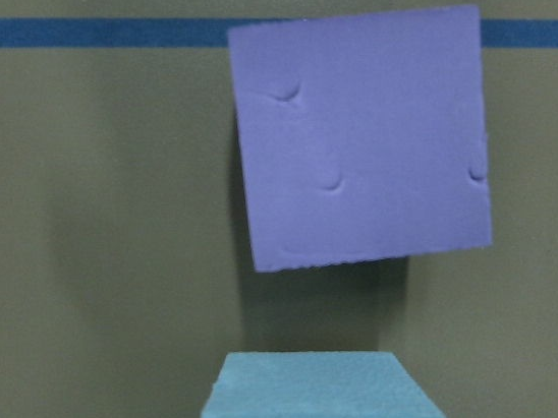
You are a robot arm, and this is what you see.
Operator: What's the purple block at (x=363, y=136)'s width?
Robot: ~61 mm.
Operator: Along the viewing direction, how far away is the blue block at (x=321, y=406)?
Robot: ~114 mm.
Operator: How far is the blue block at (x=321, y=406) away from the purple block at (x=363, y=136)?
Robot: ~67 mm.
